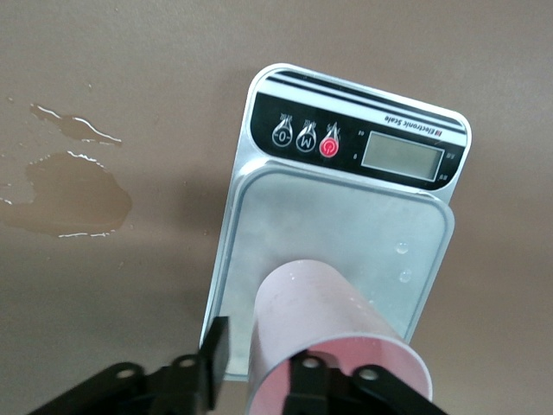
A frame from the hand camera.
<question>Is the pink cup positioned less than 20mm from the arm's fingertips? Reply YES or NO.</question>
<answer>NO</answer>
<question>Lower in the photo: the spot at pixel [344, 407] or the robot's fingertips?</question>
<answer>The spot at pixel [344, 407]</answer>
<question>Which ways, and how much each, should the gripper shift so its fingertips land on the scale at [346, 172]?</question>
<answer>Right 51mm, up 82mm and forward 45mm</answer>
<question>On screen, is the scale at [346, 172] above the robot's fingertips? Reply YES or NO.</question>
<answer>YES</answer>
